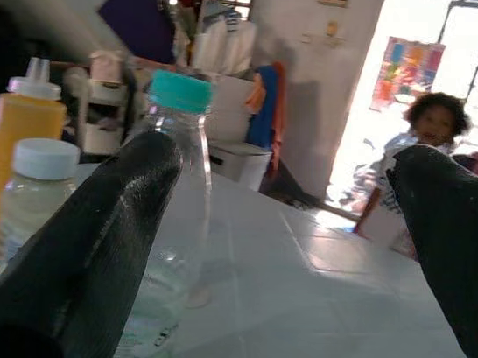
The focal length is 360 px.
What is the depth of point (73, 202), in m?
0.062
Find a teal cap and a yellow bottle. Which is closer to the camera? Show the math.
Teal cap: at (173, 90), depth ≈ 16.0 cm
Yellow bottle: at (29, 112), depth ≈ 31.6 cm
Comparison: 16.0 < 31.6
Answer: teal cap
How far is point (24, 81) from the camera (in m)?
0.326
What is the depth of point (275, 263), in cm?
47.0
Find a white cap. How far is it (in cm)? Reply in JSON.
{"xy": [41, 158], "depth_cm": 23.6}
